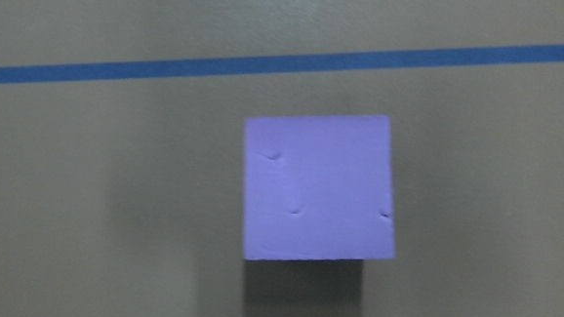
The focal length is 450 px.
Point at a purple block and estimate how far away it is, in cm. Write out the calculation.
Pixel: (317, 171)
Endpoints: (245, 188), (390, 187)
Apparent size = sqrt((390 - 245)^2 + (188 - 187)^2) = 145 px
Actual size ≈ 6.1 cm
Distance from the camera = focal length * actual size / apparent size = 450 * 6.1 / 145 = 18.9 cm
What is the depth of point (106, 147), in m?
0.256
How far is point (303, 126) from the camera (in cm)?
19.2
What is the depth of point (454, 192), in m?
0.245
